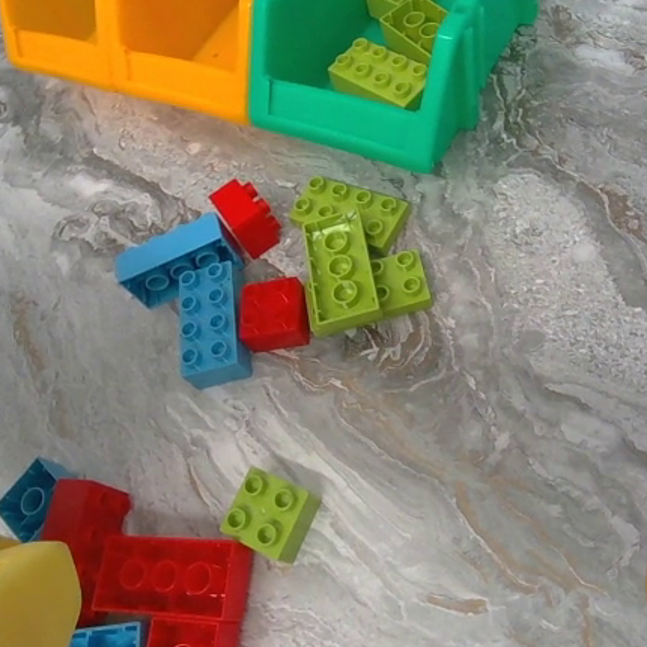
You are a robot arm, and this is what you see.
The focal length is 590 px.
Depth of the lone lime square seen at (270, 513) from the viewer?
1. 5.5 inches 2. 18.5 inches 3. 10.1 inches 4. 33.8 inches
Answer: 3
Find the true width of the lone lime square seen at (270, 513).
1. 1.4 inches 2. 0.9 inches
Answer: 1
camera to the green bin seen at (369, 125) distance pls
1. 12.3 inches 2. 5.7 inches 3. 26.4 inches
Answer: 1
